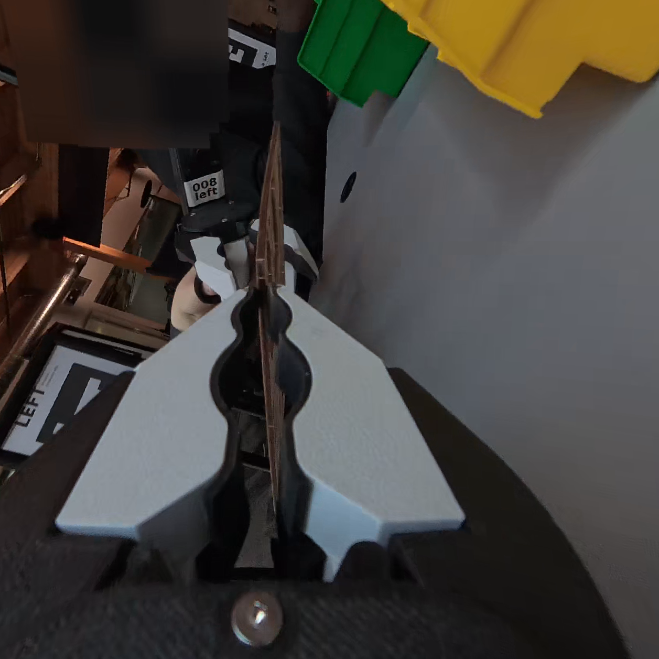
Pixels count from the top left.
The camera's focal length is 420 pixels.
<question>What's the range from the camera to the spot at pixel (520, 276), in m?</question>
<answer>0.173 m</answer>
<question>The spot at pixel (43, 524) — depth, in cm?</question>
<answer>5.8 cm</answer>
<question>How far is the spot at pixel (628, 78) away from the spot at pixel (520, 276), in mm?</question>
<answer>67 mm</answer>
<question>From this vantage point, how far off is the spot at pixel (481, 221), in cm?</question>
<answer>20.8 cm</answer>
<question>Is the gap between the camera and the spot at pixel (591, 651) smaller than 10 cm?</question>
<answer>yes</answer>
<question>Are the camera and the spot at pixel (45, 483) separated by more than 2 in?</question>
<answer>yes</answer>
